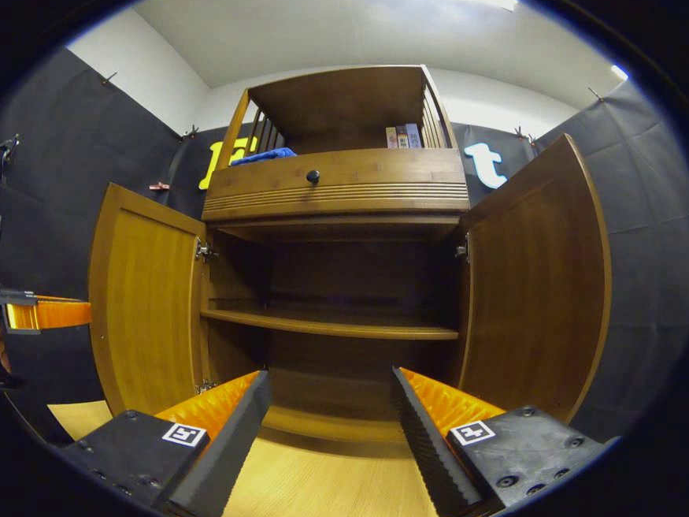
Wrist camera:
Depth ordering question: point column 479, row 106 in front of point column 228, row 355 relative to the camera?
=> Nope.
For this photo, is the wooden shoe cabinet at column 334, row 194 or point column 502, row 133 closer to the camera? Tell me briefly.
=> The wooden shoe cabinet at column 334, row 194, it seems.
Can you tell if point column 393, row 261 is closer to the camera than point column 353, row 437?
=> Nope.
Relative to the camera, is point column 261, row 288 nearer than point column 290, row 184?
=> Nope.
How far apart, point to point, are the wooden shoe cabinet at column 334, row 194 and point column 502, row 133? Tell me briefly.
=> Best guess: 48.9 in.
